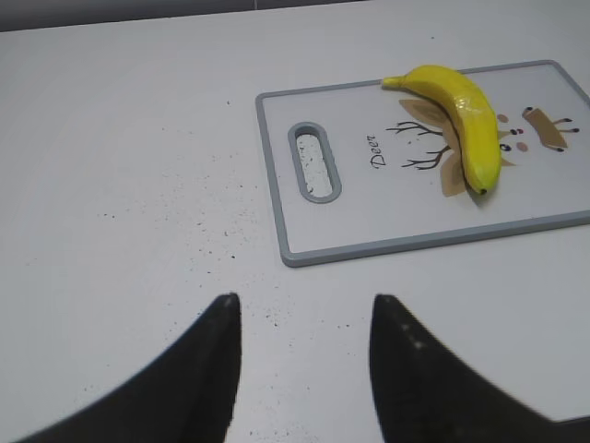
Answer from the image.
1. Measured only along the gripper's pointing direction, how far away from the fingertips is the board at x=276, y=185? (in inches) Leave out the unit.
11.6
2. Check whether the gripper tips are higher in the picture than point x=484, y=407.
yes
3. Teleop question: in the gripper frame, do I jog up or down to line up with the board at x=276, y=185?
down
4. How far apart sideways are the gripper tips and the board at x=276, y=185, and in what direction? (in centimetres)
2.4 to the left
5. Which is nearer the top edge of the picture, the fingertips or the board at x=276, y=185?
the board at x=276, y=185
